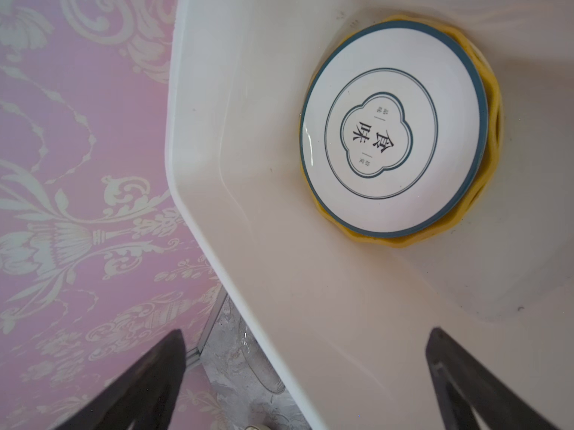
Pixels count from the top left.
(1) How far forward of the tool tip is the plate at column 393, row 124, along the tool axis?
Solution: 5.2 inches
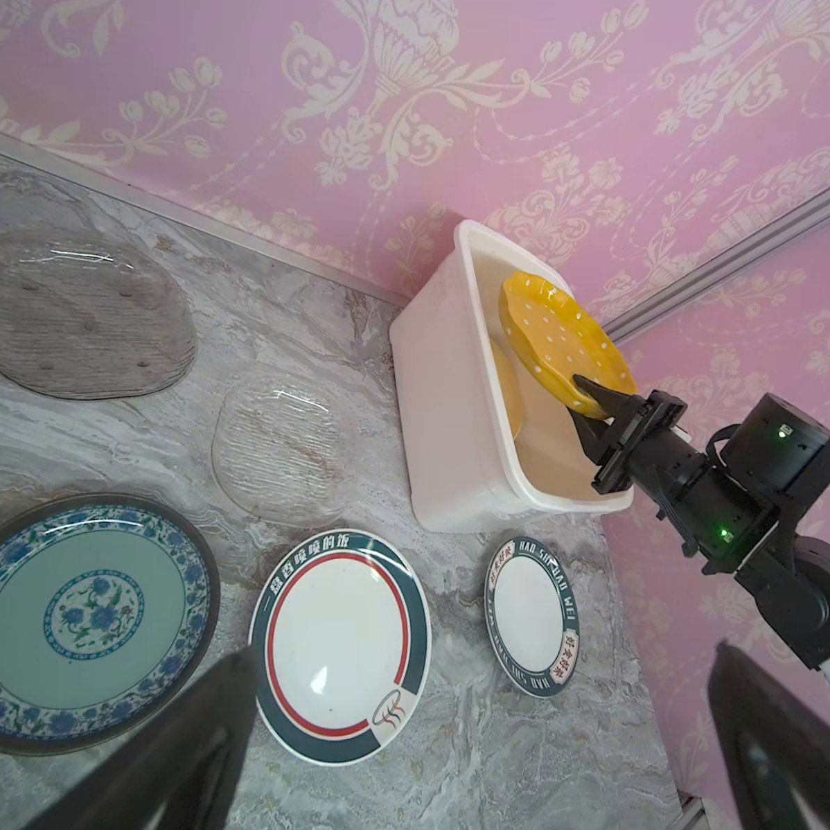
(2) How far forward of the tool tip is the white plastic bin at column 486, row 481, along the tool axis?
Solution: 13.2 inches
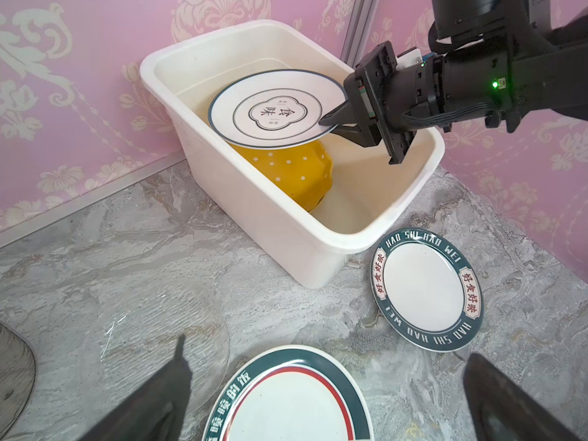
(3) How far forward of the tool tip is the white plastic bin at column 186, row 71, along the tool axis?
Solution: 13.2 inches
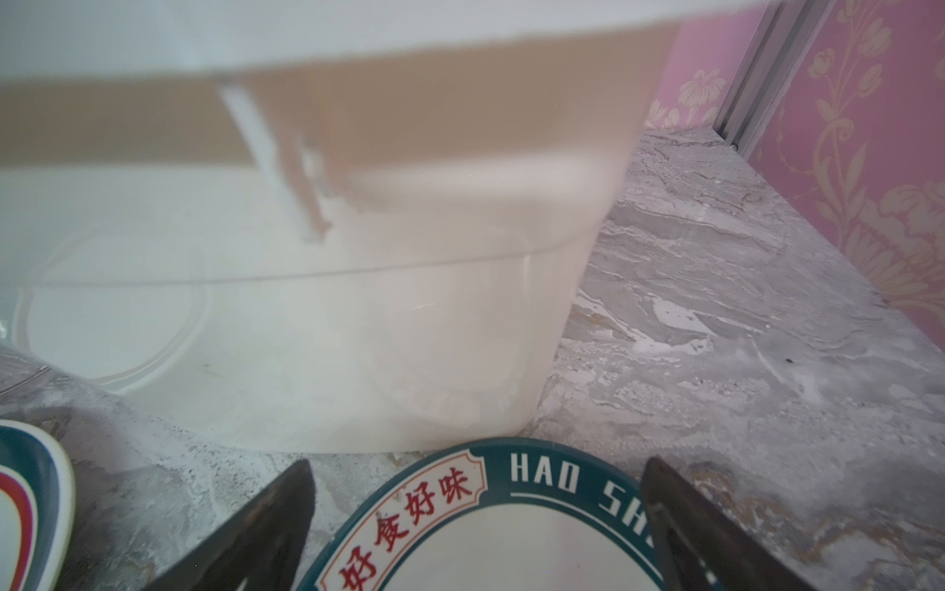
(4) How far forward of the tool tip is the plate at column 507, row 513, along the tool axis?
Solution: 1.0 inches
